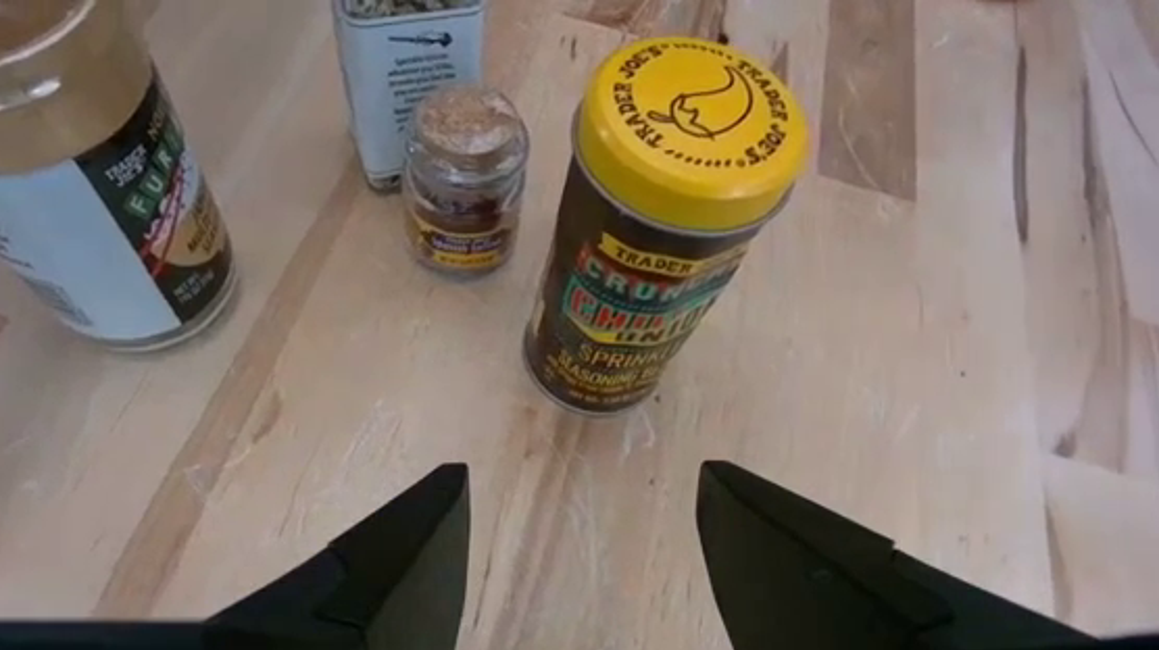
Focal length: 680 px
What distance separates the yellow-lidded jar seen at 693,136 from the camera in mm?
around 138 millimetres

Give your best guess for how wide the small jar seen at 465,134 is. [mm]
around 38 millimetres

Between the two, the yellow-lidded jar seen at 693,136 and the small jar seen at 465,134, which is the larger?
the yellow-lidded jar

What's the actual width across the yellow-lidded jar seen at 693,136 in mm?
around 44 millimetres

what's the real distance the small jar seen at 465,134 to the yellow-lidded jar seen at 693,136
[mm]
around 84 millimetres

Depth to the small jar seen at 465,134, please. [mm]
around 201 millimetres

